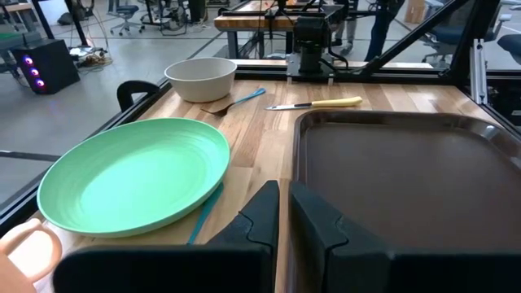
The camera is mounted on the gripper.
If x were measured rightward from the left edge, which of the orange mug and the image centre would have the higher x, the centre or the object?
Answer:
The centre.
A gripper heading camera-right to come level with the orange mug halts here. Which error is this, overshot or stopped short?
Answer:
Overshot.
